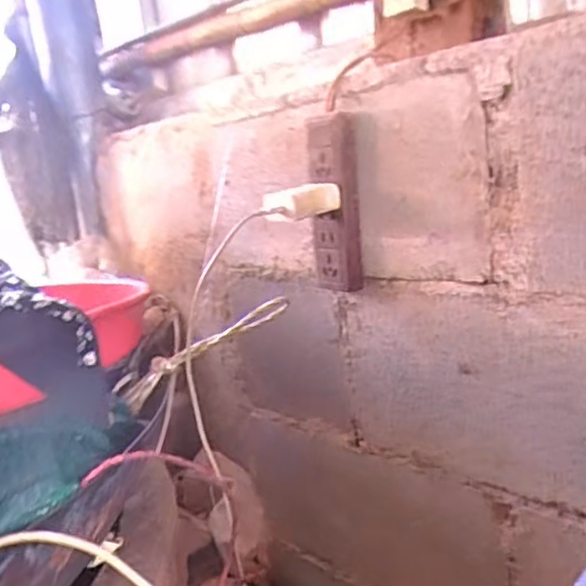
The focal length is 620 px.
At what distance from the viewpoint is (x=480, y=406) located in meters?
0.580

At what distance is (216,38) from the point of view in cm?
110.0

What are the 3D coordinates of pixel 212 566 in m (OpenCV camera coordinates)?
(-0.117, 0.396, 0.895)

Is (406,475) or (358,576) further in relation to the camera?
(358,576)

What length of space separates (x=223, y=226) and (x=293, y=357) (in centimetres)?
20.1

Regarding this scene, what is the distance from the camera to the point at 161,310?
106.3 centimetres

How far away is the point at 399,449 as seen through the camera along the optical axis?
2.220ft

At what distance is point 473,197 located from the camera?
0.533 m

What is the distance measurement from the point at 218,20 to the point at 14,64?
0.425 meters

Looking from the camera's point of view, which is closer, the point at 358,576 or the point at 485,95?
the point at 485,95

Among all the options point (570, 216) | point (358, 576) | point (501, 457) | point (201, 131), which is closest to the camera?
point (570, 216)

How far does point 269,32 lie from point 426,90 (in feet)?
1.737

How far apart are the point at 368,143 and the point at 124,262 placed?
2.398 ft

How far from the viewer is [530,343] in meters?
0.524

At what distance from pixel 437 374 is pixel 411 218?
0.156 meters

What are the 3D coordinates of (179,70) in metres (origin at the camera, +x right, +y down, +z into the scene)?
(-0.230, -0.450, 1.250)

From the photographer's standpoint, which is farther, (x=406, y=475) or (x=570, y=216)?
(x=406, y=475)

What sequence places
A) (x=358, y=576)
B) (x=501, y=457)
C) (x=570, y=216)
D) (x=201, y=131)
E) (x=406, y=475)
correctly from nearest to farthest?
(x=570, y=216) < (x=501, y=457) < (x=406, y=475) < (x=358, y=576) < (x=201, y=131)

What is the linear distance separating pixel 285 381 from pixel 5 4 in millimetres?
873

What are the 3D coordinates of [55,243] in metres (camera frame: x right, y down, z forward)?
(-0.455, -0.096, 1.185)

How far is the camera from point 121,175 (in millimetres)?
1111

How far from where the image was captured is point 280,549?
35.85 inches

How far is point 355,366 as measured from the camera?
69.6 centimetres
